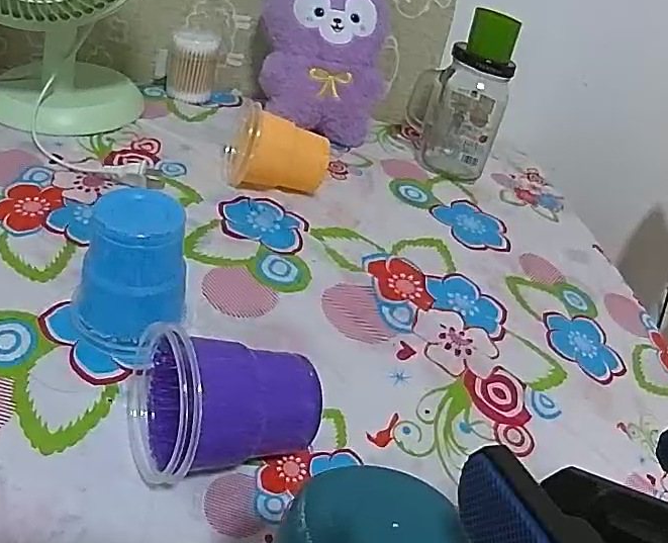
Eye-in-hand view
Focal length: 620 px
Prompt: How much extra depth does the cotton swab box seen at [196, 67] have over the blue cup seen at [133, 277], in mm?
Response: 332 mm

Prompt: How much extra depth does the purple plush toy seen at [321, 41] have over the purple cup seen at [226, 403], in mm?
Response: 356 mm

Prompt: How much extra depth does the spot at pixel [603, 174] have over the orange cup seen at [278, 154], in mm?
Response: 384 mm

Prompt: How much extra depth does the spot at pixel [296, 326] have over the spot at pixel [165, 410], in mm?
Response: 107 mm

